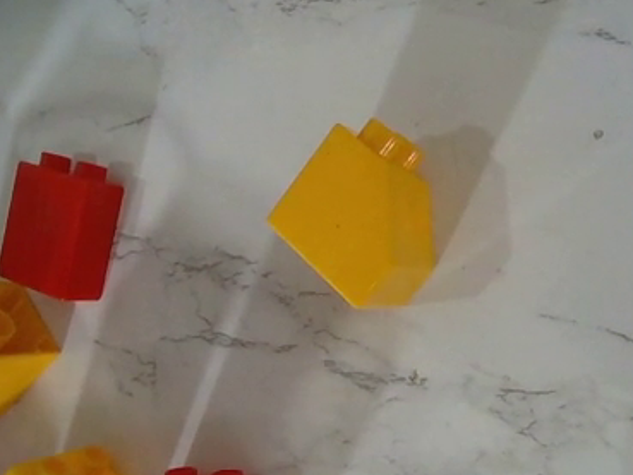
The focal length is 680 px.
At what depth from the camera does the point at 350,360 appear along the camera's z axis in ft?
0.595

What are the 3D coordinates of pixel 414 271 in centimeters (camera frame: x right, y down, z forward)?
(2.4, 0.8, 16.1)

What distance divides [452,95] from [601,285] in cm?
6.1

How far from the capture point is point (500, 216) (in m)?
0.166

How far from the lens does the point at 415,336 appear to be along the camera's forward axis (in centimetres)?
17.3

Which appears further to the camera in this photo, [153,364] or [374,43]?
[153,364]

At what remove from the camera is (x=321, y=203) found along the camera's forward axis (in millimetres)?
154

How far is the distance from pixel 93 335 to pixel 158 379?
30 millimetres

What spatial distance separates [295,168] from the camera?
0.194 metres

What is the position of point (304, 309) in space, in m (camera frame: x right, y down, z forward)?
(-0.003, 0.020, 0.189)

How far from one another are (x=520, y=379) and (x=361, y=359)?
0.043 meters

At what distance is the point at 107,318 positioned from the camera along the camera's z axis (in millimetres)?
222

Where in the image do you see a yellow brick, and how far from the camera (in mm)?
(357, 215), 150 mm

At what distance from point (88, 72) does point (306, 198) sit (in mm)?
116

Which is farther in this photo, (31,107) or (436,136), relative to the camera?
(31,107)

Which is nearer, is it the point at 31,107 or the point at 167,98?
the point at 167,98

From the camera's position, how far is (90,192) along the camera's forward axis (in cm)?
21.1

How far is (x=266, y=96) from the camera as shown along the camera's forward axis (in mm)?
200
